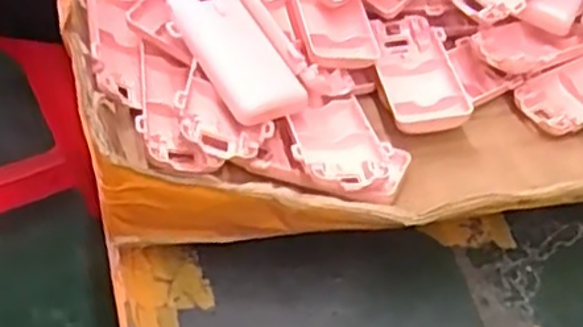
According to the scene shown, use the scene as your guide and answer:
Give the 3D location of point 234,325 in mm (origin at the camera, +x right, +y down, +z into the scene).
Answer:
(-28, 80, 397)

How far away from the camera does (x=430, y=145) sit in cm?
45.2

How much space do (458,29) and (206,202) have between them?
0.721 ft

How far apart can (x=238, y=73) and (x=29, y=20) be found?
0.589 m

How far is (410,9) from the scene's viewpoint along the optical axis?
1.612ft

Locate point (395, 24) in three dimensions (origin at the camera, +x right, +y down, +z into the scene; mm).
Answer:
(65, -87, 492)

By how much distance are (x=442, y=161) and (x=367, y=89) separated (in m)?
0.065

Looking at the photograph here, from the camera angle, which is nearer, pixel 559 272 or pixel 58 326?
pixel 559 272

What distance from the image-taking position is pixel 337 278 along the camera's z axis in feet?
1.354

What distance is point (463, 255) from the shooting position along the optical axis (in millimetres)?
422

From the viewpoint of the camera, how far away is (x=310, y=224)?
37.8cm

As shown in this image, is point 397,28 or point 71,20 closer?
point 71,20

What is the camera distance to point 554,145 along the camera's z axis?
0.450 metres

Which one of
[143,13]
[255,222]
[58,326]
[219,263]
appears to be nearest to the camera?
[255,222]

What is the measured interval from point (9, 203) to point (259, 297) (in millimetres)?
838

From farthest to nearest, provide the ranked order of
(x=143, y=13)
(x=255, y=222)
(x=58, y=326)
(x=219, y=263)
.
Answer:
(x=58, y=326) → (x=143, y=13) → (x=219, y=263) → (x=255, y=222)

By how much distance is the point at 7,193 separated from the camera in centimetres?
114.1

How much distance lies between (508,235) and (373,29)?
6.03 inches

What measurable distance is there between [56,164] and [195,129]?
780mm

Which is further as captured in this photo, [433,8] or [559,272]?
[433,8]

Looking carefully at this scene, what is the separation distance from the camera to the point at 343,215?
370 mm

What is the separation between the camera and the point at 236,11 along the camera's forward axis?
1.453 ft

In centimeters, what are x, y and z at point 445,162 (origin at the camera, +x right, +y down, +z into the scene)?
(8.8, 0.0, 44.7)
